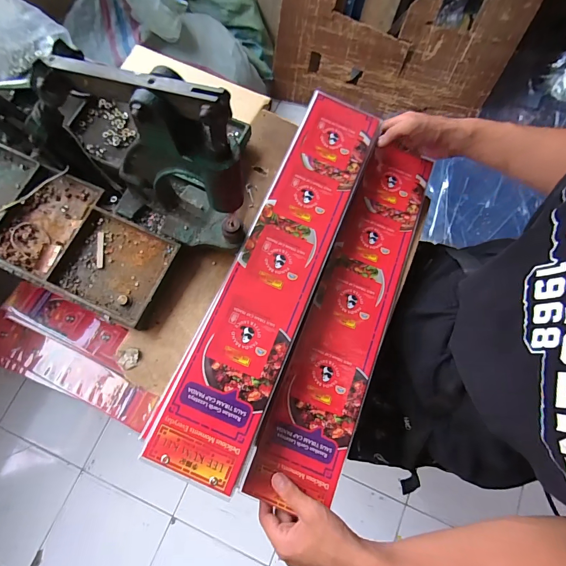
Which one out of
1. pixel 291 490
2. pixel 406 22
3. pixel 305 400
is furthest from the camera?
pixel 406 22

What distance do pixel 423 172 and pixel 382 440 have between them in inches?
17.55

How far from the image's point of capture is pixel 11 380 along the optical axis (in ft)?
3.65

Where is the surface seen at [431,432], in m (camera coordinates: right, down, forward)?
(0.212, 0.218, 0.499)

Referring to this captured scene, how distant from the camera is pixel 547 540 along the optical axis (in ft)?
1.11

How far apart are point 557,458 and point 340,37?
5.009ft

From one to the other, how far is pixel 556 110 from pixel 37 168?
1.88 m

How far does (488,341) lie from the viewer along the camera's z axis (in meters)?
0.33

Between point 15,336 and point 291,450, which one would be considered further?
point 15,336

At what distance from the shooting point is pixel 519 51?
150.4 centimetres

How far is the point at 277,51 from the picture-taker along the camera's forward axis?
55.00 inches

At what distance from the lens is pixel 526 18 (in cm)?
129.0

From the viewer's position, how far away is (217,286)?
1.633 ft

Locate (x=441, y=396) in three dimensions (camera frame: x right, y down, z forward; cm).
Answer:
(20.6, 15.0, 45.6)

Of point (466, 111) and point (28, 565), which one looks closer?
point (28, 565)

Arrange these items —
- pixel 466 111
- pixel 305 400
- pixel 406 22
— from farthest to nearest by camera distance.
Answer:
pixel 466 111, pixel 406 22, pixel 305 400

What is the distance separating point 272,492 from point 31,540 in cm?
109.6

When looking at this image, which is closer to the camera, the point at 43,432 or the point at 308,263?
the point at 308,263

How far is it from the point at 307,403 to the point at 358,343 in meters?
0.11

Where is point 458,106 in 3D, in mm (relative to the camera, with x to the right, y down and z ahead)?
(697, -706, 1461)

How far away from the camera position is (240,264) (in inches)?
18.20

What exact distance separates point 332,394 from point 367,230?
0.848 feet

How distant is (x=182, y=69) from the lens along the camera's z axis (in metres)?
0.85
